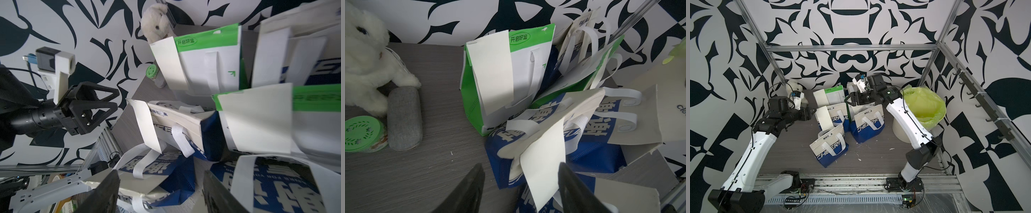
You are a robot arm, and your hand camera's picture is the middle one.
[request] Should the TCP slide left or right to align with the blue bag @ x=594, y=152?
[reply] right
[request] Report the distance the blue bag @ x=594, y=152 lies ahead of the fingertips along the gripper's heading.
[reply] about 6.2 inches
